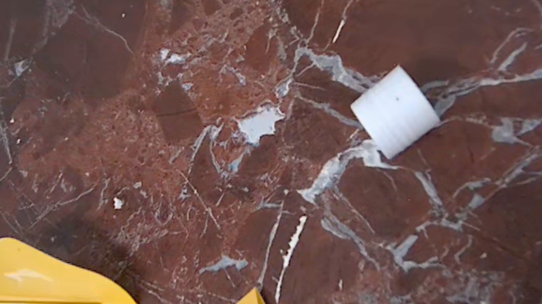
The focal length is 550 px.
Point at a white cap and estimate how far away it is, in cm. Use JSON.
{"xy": [396, 115], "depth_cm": 19.0}
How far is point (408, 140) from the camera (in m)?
0.19
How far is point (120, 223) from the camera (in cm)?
25.8
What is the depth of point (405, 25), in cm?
22.4
